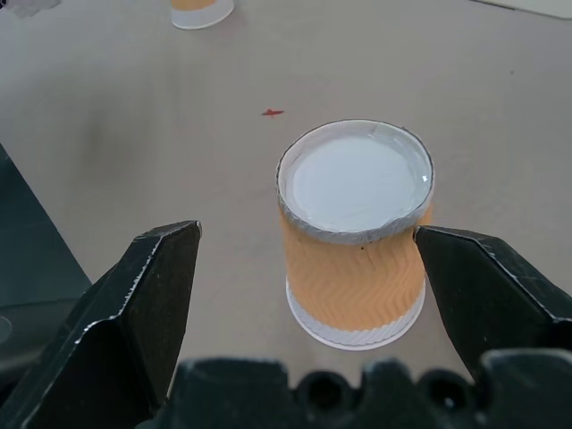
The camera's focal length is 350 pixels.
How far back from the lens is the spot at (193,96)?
about 12.2 in
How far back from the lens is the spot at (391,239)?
about 4.4 in
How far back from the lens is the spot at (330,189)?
about 4.7 in
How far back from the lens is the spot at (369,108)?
about 10.4 in
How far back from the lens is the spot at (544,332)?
about 2.3 in
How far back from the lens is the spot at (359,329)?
about 6.0 in
